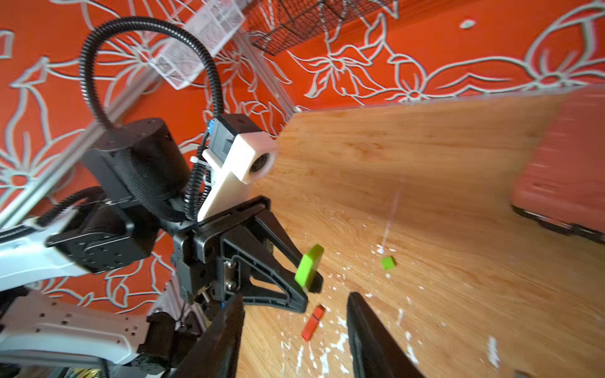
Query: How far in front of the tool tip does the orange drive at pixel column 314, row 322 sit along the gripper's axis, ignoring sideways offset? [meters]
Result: Looks like 0.175m.
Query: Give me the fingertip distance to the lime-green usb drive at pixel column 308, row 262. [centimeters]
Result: 7.7cm.
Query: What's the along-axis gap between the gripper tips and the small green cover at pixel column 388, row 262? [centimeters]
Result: Approximately 20.9cm.
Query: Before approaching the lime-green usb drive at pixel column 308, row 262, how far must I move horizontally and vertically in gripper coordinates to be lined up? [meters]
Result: Shift 0.009m right and 0.041m down.
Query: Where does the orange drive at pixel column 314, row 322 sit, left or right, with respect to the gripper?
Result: Confirmed: right.
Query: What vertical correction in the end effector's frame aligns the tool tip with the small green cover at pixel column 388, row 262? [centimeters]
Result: You'd move 18.8cm down.
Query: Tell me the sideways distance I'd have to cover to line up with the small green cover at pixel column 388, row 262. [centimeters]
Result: It's 15.7cm right.
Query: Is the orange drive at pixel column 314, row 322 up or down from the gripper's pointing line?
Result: The gripper should go down.
